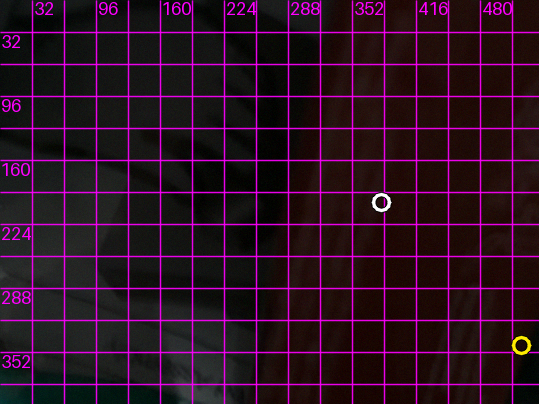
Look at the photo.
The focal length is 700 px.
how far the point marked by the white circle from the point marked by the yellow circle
approx. 0.9 inches

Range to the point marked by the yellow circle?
approx. 2.7 inches

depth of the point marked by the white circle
approx. 2.6 inches

